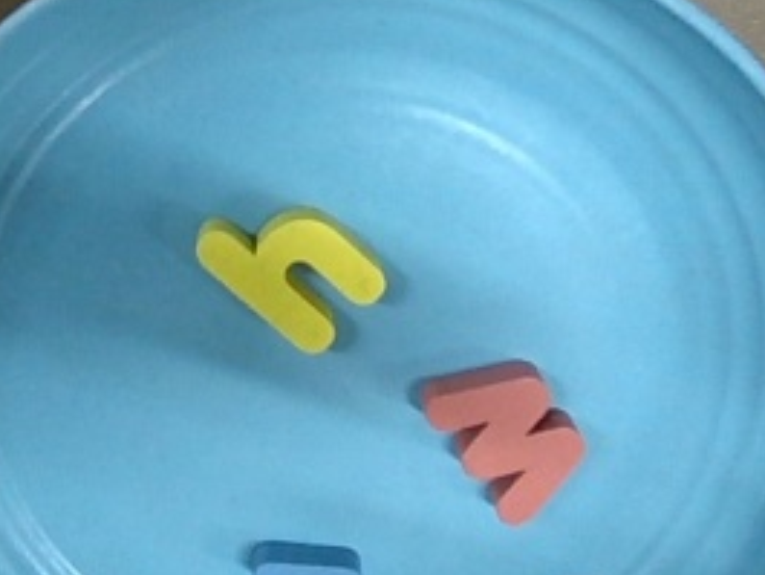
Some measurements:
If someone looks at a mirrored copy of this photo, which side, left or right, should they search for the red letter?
left
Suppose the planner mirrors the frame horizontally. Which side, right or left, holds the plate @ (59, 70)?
right
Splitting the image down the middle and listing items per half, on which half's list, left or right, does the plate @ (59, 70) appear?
left
